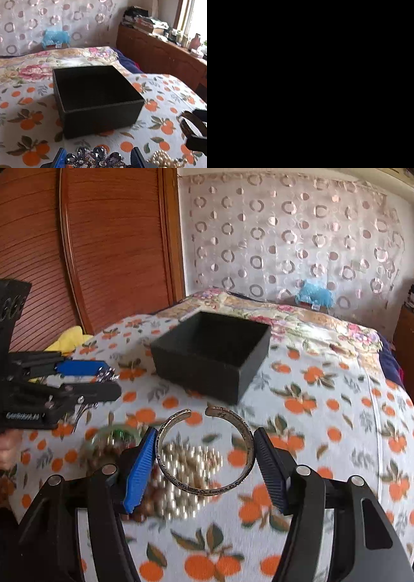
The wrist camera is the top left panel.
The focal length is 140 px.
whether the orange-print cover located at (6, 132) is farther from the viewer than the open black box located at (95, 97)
No.
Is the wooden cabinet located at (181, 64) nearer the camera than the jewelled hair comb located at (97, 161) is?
No.
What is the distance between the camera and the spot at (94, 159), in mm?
Looks like 104 millimetres.
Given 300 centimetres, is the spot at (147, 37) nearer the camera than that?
Yes.
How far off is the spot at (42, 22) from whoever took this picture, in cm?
Somewhere near 173.5 centimetres.
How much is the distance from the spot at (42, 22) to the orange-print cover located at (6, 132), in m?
~1.932 metres
